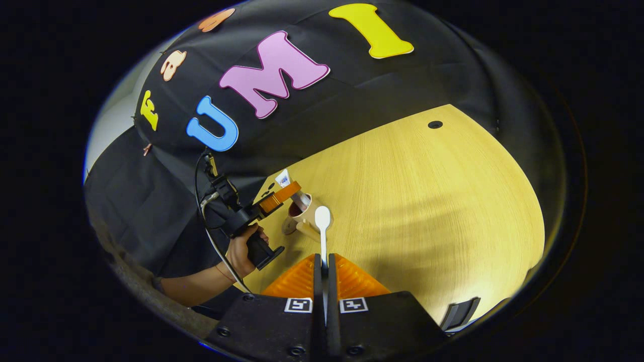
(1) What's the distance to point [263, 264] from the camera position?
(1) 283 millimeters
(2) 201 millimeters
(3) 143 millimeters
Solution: 1
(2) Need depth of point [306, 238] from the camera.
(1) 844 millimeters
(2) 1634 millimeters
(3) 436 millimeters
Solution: 3
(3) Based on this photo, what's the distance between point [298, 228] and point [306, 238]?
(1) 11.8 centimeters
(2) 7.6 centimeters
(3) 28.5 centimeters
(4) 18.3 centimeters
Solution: 1
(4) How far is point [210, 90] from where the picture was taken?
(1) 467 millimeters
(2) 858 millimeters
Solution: 1
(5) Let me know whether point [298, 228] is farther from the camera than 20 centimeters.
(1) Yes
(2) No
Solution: 1
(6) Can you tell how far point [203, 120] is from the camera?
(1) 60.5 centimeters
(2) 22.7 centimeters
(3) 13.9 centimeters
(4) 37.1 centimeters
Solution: 1
